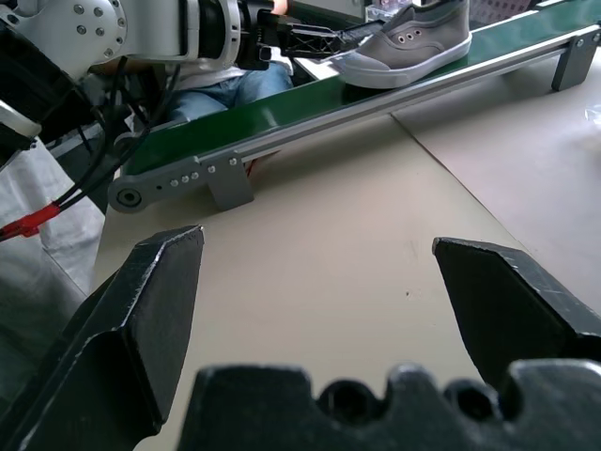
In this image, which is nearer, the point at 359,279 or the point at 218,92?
the point at 359,279

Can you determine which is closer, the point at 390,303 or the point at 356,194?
the point at 390,303

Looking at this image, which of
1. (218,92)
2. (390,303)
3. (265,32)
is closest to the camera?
(390,303)

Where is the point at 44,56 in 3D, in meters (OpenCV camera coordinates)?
(-0.165, -0.109, 0.239)

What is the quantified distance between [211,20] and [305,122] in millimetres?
120

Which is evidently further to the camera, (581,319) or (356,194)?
(356,194)

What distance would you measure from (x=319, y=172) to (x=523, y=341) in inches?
13.93

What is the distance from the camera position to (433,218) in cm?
33.8

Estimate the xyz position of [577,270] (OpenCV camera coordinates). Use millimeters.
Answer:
(208, 34, 274)

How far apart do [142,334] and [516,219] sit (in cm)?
34.1

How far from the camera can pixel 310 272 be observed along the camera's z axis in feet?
1.012

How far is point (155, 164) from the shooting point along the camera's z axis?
1.161 ft

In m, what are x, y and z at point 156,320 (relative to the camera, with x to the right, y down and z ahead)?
(-0.025, 0.017, 0.067)

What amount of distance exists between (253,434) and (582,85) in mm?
586

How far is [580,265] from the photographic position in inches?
10.92

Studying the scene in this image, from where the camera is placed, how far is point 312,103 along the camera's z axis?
0.385 metres

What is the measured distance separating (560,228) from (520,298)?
0.975ft

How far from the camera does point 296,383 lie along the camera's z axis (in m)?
0.048

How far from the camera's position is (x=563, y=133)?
0.401 meters

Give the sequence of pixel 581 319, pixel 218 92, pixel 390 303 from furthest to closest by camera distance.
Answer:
pixel 218 92 → pixel 390 303 → pixel 581 319

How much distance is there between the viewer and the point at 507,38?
42.8cm

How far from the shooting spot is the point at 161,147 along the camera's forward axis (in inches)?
14.76

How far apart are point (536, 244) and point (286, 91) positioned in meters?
0.282
